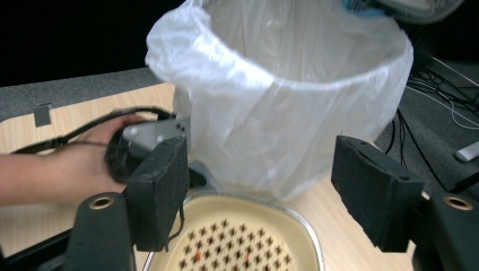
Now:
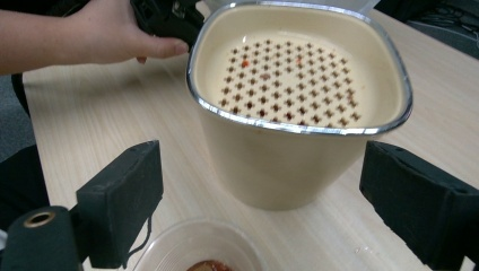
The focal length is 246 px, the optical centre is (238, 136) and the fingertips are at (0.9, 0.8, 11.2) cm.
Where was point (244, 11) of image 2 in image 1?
[205, 202]
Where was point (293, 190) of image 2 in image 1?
out of view
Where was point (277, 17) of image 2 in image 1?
[234, 204]
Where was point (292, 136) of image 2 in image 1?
out of view
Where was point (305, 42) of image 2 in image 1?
[258, 227]
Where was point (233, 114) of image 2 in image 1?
out of view
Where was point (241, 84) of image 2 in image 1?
out of view
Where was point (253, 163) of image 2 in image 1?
out of view
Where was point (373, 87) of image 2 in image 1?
out of view
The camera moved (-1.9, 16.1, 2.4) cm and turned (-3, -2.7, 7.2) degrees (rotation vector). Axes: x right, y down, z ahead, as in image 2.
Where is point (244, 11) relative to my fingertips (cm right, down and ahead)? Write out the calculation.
In image 1: (205, 202)
Lens distortion: small
Without the rotation = (205, 202) rotated by (3, 2.7, -7.2) degrees = (225, 191)
Parallax in y = 191 - 11 = 180 px
Pixels from centre = 191 - 136 = 55 px
Depth = (focal length * move down - pixels from centre * move ahead) / parallax = (246 * 16.1 - 55 * 2.4) / 180 = (3960.6 - 132) / 180 = 3828.6 / 180 = 21.3 cm
Right of the camera = (x - centre x) * depth / focal length = (244 - 238) * 21.3 / 246 = 0.5 cm
Down from the camera = (y - centre y) * depth / focal length = (11 - 136) * 21.3 / 246 = -10.8 cm
From the fingertips = (right, down, depth) - fingertips = (0.5, -10.8, 21.3) - (0.9, 0.8, 11.2) = (-0.4, -11.6, 10.1) cm
Would closing now pinch that exact spot? no
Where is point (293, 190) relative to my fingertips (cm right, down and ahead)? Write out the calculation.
In image 1: out of view, so can't triangulate
Depth ~ 19.3 cm
Right of the camera = (x - centre x) * depth / focal length = (293 - 238) * 19.3 / 246 = 4.3 cm
Down from the camera = (y - centre y) * depth / focal length = (190 - 136) * 19.3 / 246 = 4.2 cm
From the fingertips = (right, down, depth) - fingertips = (4.3, 4.2, 19.3) - (0.9, 0.8, 11.2) = (3.4, 3.4, 8.1) cm
Would closing now pinch that exact spot? no
